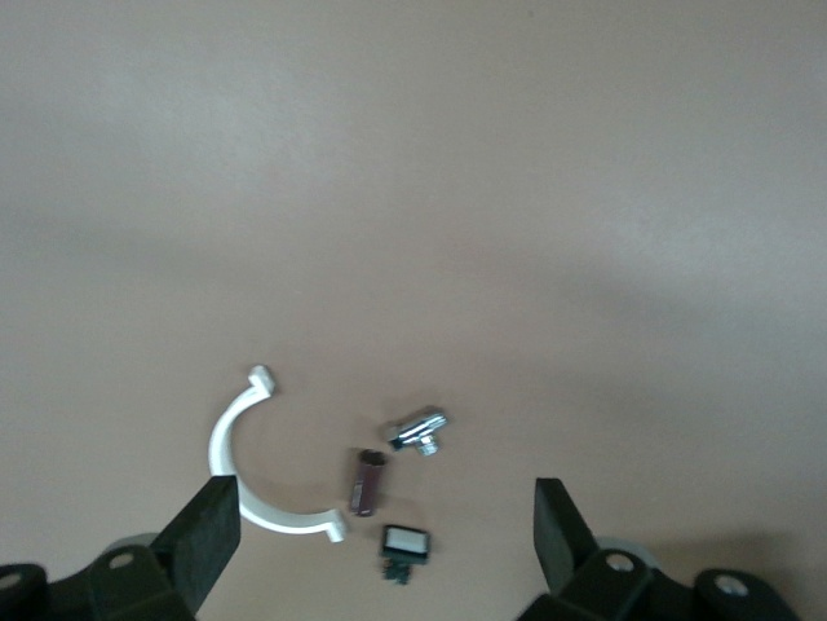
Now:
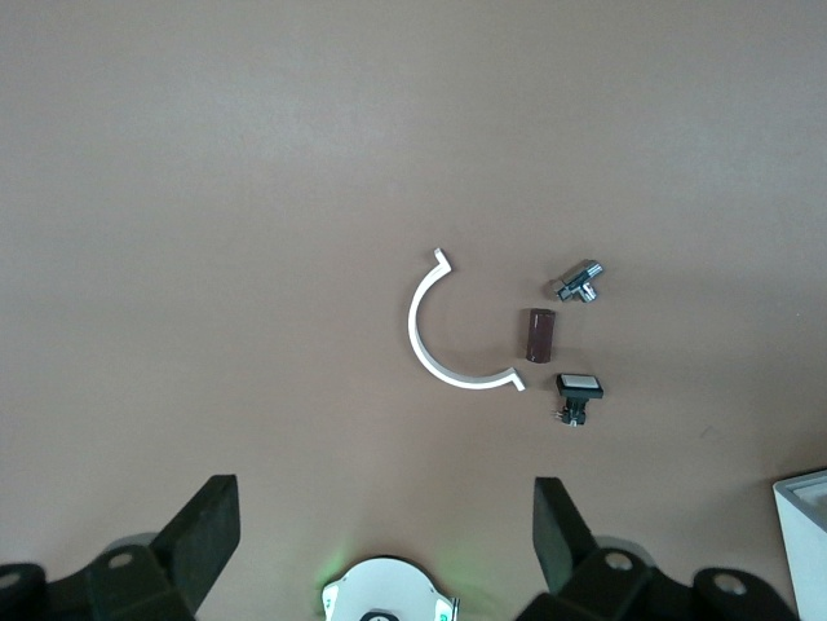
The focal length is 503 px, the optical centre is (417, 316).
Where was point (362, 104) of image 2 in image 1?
[188, 181]
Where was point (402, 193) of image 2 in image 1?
[225, 293]
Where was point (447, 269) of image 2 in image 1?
[269, 392]
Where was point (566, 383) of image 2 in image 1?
[390, 541]
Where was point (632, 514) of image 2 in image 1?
out of view
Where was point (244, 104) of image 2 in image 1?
[40, 150]
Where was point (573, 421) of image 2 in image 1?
[394, 579]
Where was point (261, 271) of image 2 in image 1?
[42, 351]
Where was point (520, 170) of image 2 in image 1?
[367, 293]
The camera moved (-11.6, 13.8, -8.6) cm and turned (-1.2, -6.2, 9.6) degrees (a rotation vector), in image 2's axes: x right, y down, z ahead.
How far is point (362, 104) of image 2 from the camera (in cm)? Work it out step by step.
Match in image 1: (188, 181)
Lens distortion: small
Without the rotation = (188, 181) rotated by (1.2, 6.2, -9.6) degrees = (231, 210)
Disparity in x = 231 - 362 = -131 px
Pixels from centre = 231 - 417 = -186 px
Depth = (focal length * move right - pixels from centre * move ahead) / disparity = (503 * (-11.6) - (-186) * (-8.6)) / (-131) = (-5834.8 - 1599.6) / (-131) = -7434.4 / (-131) = 56.8 cm
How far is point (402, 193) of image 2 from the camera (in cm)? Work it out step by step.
Match in image 1: (225, 293)
Lens distortion: small
Without the rotation = (225, 293) rotated by (1.2, 6.2, -9.6) degrees = (283, 310)
Disparity in x = 283 - 402 = -119 px
Pixels from centre = 283 - 417 = -134 px
Depth = (focal length * move right - pixels from centre * move ahead) / disparity = (503 * (-11.6) - (-134) * (-8.6)) / (-119) = (-5834.8 - 1152.4) / (-119) = -6987.2 / (-119) = 58.7 cm
